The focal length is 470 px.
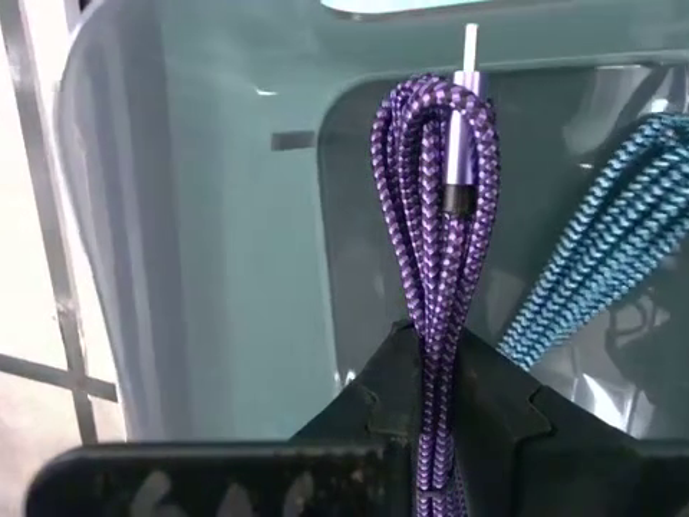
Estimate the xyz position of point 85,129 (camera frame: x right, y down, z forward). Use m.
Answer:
(-0.095, -0.048, 0.182)

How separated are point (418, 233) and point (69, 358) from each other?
5.631 ft

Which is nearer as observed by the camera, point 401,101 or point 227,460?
point 227,460

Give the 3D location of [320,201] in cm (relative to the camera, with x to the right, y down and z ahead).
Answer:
(-0.8, -2.0, 16.4)

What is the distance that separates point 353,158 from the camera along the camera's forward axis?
15.5 cm

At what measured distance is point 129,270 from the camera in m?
0.189

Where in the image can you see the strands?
[441,319]

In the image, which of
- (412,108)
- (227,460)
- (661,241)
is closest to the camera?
(227,460)

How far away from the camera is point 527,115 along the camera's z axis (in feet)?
0.426

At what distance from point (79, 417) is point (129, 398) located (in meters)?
1.672

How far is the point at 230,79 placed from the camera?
6.70 inches

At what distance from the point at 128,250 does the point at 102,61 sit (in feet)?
0.227

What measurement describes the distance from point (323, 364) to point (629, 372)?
0.342 ft

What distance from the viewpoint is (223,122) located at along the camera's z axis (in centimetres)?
17.5

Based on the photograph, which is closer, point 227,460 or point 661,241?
point 227,460

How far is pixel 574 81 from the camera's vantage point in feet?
0.401

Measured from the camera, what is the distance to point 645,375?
0.131 metres

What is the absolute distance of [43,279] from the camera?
4.849ft
